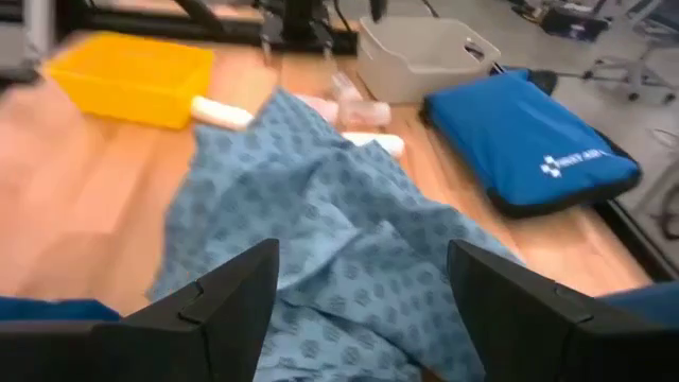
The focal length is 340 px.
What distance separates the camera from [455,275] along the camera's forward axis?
0.329 ft

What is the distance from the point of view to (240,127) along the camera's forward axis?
0.417 metres

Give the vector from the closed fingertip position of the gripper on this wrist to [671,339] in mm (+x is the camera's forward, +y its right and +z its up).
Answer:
(-65, 32, 0)

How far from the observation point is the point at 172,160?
377mm

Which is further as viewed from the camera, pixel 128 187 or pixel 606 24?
pixel 606 24

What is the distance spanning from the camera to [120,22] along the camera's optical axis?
1.882ft

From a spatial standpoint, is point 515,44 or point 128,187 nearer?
point 128,187

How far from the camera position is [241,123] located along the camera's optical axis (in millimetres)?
415

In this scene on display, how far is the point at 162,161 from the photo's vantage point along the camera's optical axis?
37.5cm

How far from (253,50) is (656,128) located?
2.870 metres

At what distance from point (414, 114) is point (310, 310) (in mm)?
390

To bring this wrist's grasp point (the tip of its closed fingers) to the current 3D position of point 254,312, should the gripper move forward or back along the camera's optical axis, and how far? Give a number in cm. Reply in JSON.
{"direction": "back", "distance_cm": 2.8}

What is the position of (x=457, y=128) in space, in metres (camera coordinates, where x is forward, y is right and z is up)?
(0.427, 0.151, 0.083)

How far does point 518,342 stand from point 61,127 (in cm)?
49.2

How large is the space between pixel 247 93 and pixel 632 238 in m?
0.502

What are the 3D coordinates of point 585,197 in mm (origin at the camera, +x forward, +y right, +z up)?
(359, 262, -2)

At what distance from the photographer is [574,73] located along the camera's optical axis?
2944 millimetres

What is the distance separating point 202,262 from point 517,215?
30.8cm

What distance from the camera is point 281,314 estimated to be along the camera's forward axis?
0.621ft

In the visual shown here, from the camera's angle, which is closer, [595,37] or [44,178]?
[44,178]

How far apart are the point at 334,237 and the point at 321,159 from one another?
5.6 cm

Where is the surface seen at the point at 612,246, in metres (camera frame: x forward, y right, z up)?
(0.371, 0.301, -0.055)

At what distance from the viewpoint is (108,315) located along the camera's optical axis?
220 mm

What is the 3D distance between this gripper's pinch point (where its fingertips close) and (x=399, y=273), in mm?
116

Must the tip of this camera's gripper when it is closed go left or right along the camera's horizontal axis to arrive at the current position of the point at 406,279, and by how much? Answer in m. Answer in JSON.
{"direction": "right", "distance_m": 0.034}

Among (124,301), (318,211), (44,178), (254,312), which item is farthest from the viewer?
(44,178)

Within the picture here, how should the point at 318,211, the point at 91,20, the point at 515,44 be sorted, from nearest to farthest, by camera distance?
the point at 318,211, the point at 91,20, the point at 515,44
